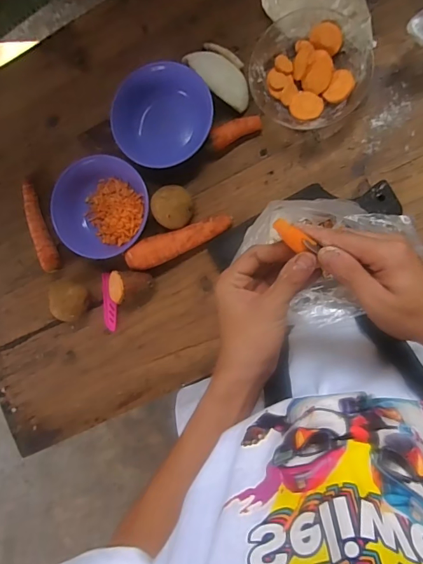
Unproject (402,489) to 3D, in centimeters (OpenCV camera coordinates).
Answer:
(10.4, 11.3, 22.0)

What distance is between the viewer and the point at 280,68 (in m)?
0.603

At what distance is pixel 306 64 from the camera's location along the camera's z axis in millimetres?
592

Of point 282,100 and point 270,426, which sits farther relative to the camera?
point 282,100

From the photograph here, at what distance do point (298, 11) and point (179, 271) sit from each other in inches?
16.02

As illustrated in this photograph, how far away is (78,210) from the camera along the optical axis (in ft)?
2.103

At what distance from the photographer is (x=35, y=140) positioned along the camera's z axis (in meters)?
0.694

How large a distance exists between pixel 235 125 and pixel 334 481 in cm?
51.0

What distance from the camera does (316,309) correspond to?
493mm

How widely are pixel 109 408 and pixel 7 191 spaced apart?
398mm

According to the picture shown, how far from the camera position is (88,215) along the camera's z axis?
0.648 meters

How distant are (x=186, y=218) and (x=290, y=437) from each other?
1.278 ft

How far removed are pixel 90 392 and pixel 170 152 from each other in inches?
15.73

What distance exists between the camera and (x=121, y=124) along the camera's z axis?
612mm

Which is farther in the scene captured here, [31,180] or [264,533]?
[31,180]

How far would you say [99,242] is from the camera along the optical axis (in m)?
0.652

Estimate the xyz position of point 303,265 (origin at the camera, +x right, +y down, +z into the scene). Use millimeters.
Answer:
(75, -13, 330)

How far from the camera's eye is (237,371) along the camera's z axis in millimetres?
336

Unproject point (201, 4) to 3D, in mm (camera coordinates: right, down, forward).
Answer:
(-16, -443, 661)

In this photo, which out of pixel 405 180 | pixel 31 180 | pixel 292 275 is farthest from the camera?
pixel 31 180

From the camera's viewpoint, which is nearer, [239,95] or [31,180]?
[239,95]

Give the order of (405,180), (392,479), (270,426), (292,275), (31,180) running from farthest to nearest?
1. (31,180)
2. (405,180)
3. (292,275)
4. (270,426)
5. (392,479)

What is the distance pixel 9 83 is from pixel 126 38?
0.722 ft
